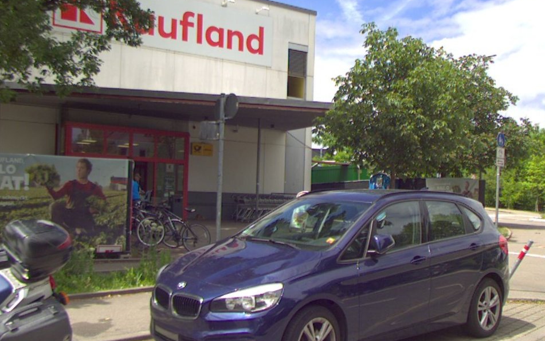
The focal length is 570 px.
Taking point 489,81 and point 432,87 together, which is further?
point 489,81

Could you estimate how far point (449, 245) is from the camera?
574 cm

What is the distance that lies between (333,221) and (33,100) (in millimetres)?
18764

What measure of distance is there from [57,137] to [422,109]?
46.0ft

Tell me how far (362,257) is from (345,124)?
13.6 meters

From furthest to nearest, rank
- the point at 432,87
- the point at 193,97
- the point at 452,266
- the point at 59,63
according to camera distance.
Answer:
the point at 193,97, the point at 432,87, the point at 59,63, the point at 452,266

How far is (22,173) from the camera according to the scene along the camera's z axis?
10.7 m

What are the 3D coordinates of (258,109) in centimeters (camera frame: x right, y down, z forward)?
(-56, -227, 2261)

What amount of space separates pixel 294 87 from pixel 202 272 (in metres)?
26.1

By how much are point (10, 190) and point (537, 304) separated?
9163 mm

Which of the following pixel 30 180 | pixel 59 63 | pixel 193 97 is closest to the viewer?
pixel 59 63

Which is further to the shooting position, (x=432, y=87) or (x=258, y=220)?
(x=432, y=87)

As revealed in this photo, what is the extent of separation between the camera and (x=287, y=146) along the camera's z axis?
28580mm

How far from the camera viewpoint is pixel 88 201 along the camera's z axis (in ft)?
37.0

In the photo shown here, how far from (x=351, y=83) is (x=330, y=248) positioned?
15104mm

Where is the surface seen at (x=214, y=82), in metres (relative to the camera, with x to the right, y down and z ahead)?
(-2.73, -3.88, 26.63)

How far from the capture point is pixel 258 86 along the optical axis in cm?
2781

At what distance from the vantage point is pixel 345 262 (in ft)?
15.9

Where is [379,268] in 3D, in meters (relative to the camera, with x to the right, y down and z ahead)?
(0.96, 0.84, 5.07)

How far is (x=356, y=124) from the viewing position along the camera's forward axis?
17948 mm

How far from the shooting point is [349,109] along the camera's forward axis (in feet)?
57.6

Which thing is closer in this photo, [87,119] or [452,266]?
[452,266]

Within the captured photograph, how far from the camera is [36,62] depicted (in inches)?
362
